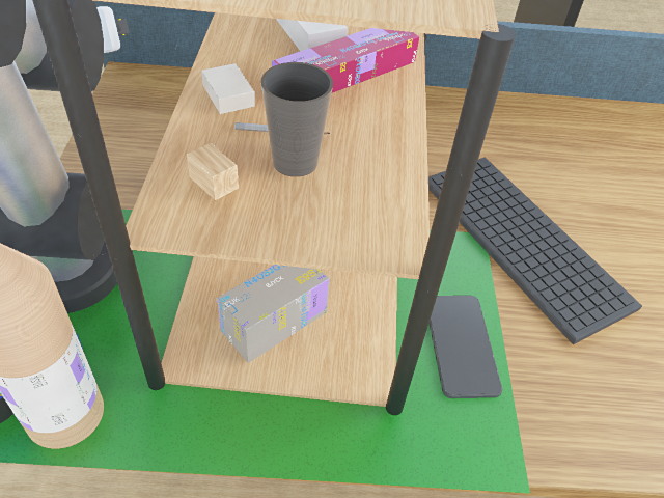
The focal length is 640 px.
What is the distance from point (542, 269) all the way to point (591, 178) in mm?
267

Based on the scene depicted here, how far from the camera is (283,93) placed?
65.5 centimetres

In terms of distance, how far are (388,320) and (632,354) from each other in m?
0.33

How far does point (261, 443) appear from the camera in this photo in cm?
74.2

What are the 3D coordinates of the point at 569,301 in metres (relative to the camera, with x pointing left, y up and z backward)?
(-0.332, -0.073, -0.892)

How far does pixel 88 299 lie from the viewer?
84.0cm

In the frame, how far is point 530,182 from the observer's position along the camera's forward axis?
3.553ft

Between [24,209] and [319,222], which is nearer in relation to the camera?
[319,222]

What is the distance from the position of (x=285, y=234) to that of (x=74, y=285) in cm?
36.8

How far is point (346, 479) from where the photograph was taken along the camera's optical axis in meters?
0.72

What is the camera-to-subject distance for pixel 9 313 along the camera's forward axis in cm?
55.1

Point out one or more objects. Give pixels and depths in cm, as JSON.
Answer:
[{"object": "phone", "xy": [463, 349], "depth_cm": 83.7}, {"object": "keyboard", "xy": [540, 255], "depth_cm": 94.7}, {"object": "box", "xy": [272, 307], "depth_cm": 77.5}]

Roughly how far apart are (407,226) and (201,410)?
34.2cm

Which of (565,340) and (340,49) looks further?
(565,340)

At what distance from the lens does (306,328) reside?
846mm

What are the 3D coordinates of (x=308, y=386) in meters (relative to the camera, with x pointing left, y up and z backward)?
(0.029, -0.170, -0.789)

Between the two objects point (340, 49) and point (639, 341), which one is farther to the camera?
point (639, 341)

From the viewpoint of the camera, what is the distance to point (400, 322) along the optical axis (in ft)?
2.85
